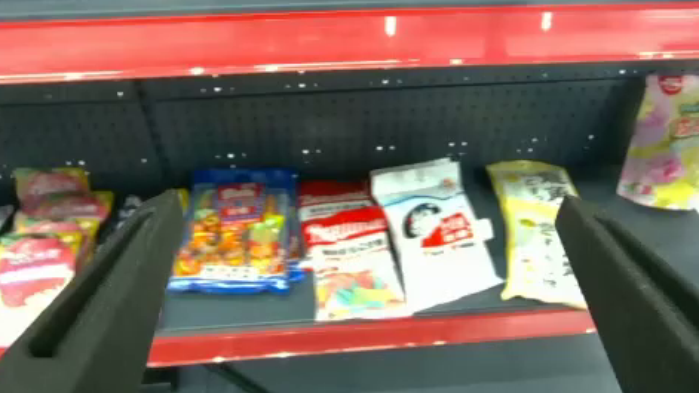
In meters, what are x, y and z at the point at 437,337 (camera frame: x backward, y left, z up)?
(-0.657, -0.120, -0.194)

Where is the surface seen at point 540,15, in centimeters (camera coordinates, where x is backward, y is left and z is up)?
(-36.7, -13.9, 13.1)

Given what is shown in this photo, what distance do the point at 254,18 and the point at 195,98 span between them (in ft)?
1.335

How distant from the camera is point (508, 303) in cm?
66.3

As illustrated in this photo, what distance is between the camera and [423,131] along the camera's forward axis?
0.807m

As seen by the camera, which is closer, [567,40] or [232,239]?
[567,40]

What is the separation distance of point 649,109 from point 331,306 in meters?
0.568

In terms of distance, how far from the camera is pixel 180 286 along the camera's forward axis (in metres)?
0.639

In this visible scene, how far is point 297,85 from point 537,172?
1.417 feet

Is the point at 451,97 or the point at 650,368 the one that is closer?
the point at 650,368

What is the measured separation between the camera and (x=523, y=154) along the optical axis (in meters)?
0.864

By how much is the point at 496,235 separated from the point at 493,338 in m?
0.162

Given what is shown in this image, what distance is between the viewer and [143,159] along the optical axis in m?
0.784

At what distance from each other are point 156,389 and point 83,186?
43.1 cm

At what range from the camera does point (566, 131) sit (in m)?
0.837

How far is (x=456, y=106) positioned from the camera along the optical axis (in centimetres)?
78.0

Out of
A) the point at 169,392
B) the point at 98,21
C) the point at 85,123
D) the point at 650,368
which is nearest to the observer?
the point at 650,368

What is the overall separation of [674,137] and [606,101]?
11.2 centimetres

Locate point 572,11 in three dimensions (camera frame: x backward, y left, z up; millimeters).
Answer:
(-368, -162, 134)

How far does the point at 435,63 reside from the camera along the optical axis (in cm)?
36.5

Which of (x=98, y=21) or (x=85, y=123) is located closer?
(x=98, y=21)

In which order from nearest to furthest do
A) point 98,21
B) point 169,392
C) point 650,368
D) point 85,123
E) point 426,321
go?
point 650,368 → point 98,21 → point 426,321 → point 85,123 → point 169,392

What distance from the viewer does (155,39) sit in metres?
0.349
